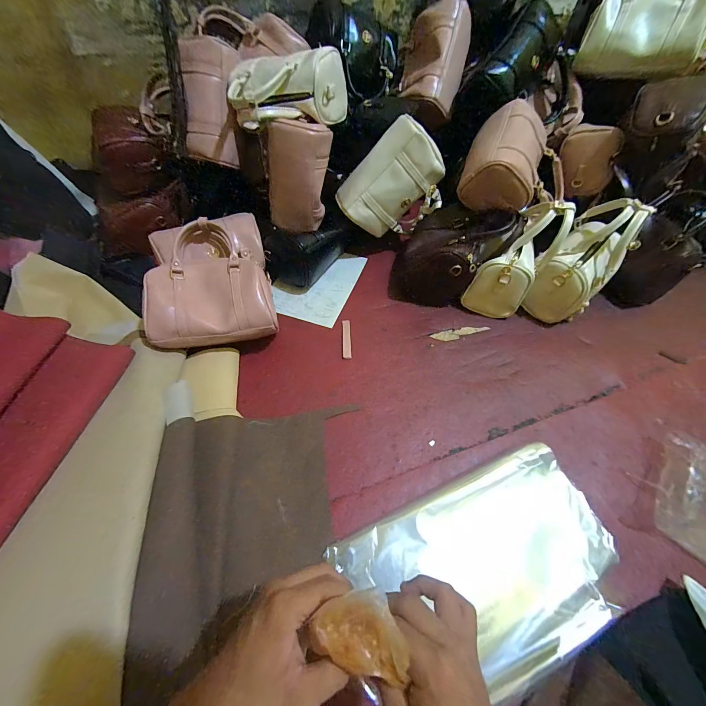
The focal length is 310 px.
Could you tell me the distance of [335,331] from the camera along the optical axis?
688 mm

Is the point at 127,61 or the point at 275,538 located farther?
the point at 127,61

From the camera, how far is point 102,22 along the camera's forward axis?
2.330 feet

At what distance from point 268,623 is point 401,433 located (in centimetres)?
37.4

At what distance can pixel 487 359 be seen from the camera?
25.91 inches

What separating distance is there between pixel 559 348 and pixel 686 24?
726 mm

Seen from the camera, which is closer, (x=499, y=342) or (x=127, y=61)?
(x=499, y=342)

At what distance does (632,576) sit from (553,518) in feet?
0.452

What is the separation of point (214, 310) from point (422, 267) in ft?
1.583

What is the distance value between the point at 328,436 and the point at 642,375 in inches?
26.65

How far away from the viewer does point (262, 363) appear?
2.067ft

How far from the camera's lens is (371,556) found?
0.444 metres

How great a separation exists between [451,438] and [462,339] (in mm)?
235

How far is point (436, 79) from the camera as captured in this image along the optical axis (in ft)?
2.544

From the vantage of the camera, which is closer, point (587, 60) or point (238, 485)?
point (238, 485)

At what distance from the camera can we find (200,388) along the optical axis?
0.541 metres

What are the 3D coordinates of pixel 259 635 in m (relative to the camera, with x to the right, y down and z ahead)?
(-0.065, 0.198, 0.220)

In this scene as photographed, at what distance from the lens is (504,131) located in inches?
25.56

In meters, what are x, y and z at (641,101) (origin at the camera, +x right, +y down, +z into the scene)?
(0.605, -0.527, 0.656)

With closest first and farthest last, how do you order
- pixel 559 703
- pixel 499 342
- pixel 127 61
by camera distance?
pixel 559 703 < pixel 499 342 < pixel 127 61

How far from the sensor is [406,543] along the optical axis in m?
0.451

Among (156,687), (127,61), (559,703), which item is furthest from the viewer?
(127,61)

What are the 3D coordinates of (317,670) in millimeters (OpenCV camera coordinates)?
(-25, 223, 219)
